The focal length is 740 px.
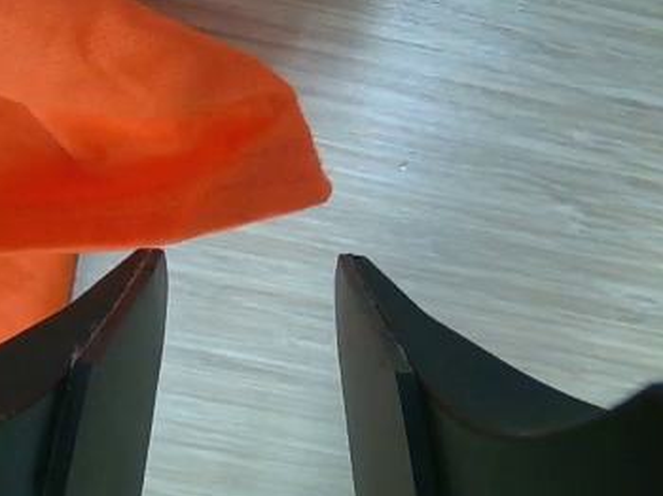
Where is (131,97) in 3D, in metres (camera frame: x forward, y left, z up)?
(0.164, 0.046, 0.034)

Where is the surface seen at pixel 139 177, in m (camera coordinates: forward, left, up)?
(0.185, 0.049, 0.018)

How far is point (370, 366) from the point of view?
106mm

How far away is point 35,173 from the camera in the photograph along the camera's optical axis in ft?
0.646

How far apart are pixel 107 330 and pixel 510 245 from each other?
16.0 cm

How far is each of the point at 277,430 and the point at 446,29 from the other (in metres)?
0.163

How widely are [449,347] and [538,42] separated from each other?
0.406ft

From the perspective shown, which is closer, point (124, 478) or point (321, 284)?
point (124, 478)

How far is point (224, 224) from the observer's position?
17.3 cm

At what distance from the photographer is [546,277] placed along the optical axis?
241 millimetres

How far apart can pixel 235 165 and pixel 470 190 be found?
0.080 m

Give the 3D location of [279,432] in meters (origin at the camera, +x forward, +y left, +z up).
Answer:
(0.285, 0.020, -0.069)

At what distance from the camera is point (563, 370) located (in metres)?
0.265

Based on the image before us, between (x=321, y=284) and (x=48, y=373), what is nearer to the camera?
(x=48, y=373)

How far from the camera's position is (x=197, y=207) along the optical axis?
17.3cm

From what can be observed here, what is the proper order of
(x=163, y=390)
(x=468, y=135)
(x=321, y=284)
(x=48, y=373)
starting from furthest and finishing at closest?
(x=163, y=390)
(x=321, y=284)
(x=468, y=135)
(x=48, y=373)

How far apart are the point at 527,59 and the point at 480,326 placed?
0.094 metres

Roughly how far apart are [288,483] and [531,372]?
106 millimetres

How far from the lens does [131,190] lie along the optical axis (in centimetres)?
18.5

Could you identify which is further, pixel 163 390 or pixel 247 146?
pixel 163 390

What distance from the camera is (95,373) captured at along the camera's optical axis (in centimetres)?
8.6

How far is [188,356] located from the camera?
0.262 m

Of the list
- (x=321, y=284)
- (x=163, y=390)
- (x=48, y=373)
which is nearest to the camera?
(x=48, y=373)
